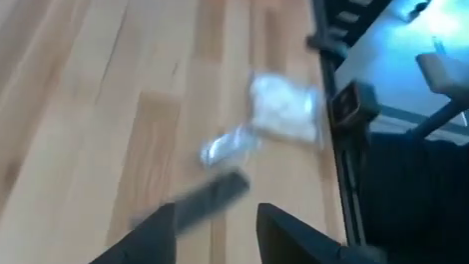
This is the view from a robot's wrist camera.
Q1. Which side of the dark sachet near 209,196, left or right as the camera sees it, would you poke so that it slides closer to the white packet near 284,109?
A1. left

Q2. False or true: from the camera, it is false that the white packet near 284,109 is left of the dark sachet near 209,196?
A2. true

